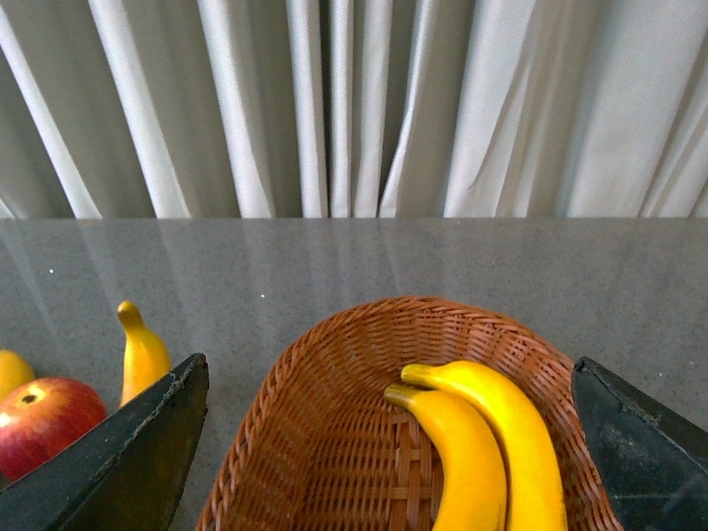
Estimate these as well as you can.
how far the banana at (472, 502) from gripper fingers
Close to 20.0 cm.
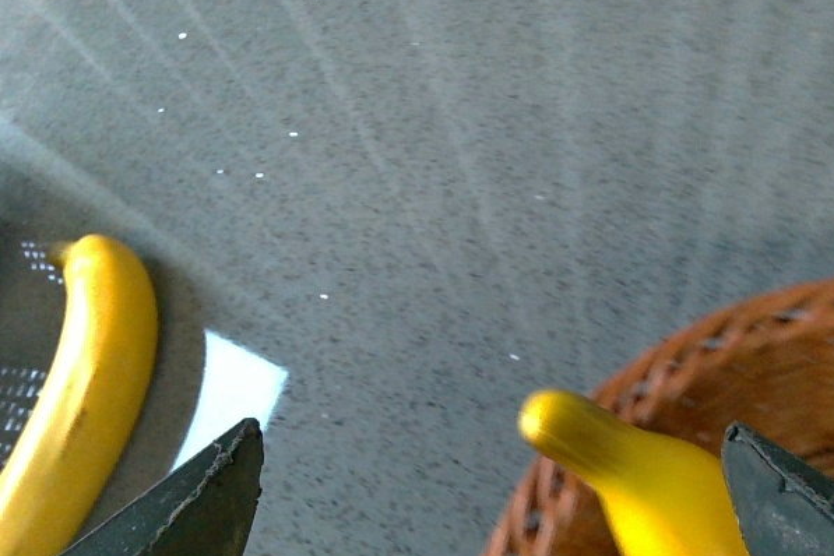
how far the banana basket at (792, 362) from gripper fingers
Close to 10.8 cm.
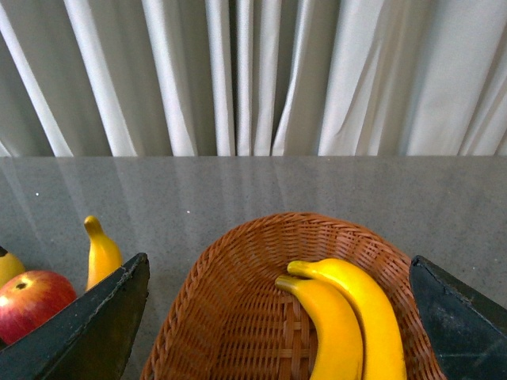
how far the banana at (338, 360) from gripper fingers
Close to 20.0 cm.
